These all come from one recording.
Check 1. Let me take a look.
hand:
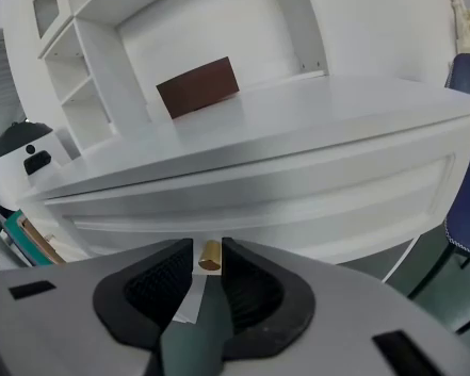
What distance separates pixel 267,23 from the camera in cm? 40.9 cm.
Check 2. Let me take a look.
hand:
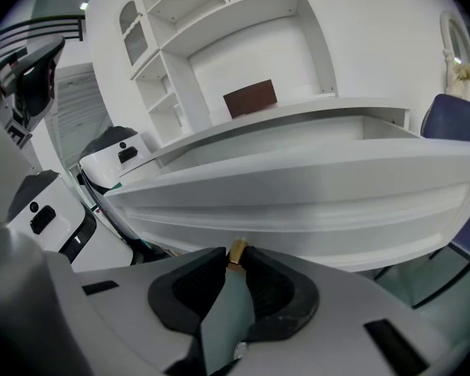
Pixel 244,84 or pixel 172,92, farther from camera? Pixel 244,84.
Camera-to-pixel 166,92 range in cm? 70.7 cm.
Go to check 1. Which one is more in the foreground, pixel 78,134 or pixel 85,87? Pixel 85,87.
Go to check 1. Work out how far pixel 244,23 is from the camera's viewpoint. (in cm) 41.2 cm.
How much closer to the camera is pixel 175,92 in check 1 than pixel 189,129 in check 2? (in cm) 52.7 cm.
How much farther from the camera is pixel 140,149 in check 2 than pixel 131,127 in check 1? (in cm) 32.5 cm.
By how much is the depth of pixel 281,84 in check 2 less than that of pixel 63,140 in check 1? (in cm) 17.4 cm.
